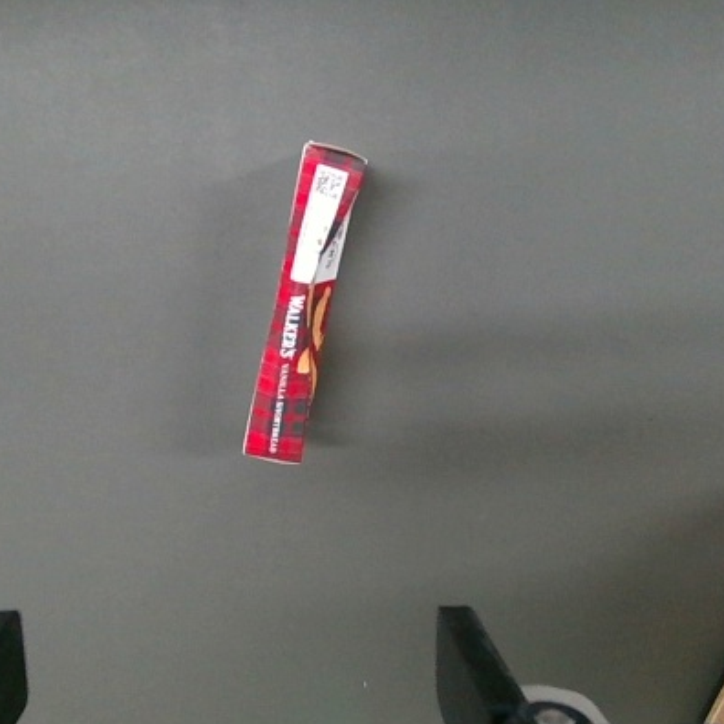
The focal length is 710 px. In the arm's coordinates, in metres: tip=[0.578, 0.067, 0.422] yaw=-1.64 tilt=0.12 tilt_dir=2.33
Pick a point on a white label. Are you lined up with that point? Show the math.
White label: at (328, 189)
Where the gripper would land: (294, 345)
Gap right in the image ~ 0.021 m
Gap up in the image ~ 0.099 m
Image right, in the arm's axes = (cos(yaw), sin(yaw)) = (cos(-1.64), sin(-1.64)) = (-0.069, -0.998)
Image up, in the arm's axes = (-sin(yaw), cos(yaw)) = (0.998, -0.069)
Move = gap right * image right + gap up * image up = 0.021 * (-0.069, -0.998) + 0.099 * (0.998, -0.069) = (0.097, -0.028) m
New position = tip + move = (0.578, 0.067) + (0.097, -0.028) = (0.675, 0.039) m
Distance to move = sqrt(0.097**2 + (-0.028)**2) = 0.101 m
Lined up (within 0.02 m)? 0.101 >= 0.02, so no
